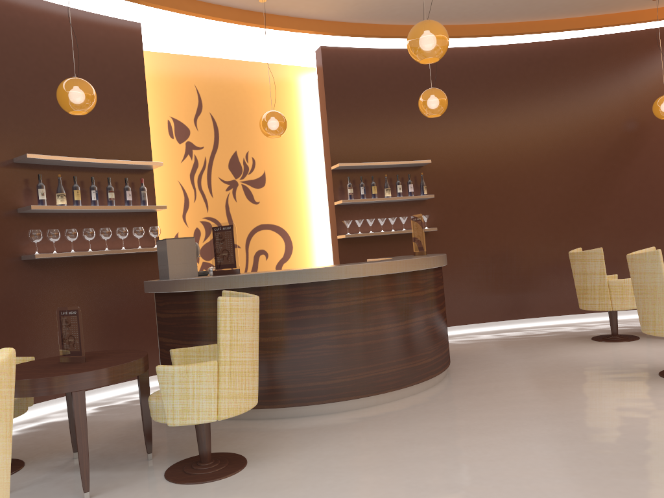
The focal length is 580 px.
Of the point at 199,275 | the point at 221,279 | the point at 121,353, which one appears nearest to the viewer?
the point at 121,353

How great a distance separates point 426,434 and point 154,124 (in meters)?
4.99

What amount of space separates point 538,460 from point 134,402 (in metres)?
3.64

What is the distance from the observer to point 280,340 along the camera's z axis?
426 centimetres

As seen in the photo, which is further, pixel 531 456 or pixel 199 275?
pixel 199 275

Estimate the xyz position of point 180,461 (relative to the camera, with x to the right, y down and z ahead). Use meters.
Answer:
(-0.93, 1.30, 3.52)

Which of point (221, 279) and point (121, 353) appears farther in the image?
point (221, 279)

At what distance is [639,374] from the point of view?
15.3 feet

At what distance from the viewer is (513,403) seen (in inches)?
164

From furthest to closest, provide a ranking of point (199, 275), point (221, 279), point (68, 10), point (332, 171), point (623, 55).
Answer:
point (623, 55) > point (332, 171) > point (68, 10) > point (199, 275) > point (221, 279)

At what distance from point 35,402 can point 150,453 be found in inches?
81.6

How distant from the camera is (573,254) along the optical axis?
626 centimetres

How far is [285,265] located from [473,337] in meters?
2.58

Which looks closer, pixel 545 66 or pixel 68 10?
pixel 68 10

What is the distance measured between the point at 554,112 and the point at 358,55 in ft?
9.00

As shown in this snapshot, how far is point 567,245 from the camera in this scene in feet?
25.3

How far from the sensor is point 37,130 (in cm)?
527

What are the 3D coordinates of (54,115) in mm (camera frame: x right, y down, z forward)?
(-2604, -1252, 5401)

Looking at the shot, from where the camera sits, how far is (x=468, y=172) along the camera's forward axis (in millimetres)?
7674

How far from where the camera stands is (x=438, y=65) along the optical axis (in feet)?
25.1

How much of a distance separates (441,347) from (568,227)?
3699 mm

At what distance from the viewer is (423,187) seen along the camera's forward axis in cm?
739

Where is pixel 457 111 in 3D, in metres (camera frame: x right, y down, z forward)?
(1.67, -1.84, 7.67)
